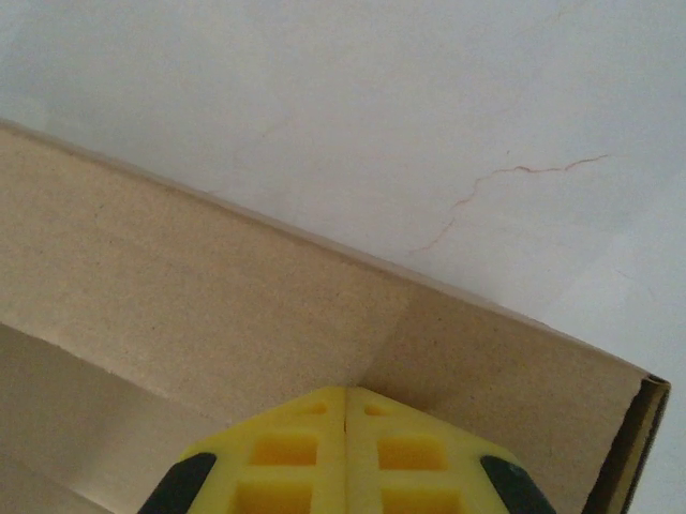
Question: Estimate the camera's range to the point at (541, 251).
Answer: 23.9 cm

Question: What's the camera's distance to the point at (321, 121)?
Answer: 26.2 cm

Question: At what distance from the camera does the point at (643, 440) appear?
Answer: 8.9 cm

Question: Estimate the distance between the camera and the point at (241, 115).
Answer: 27.0 cm

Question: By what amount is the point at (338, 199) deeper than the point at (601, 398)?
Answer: 17.0 cm

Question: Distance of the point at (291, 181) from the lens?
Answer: 26.3 cm

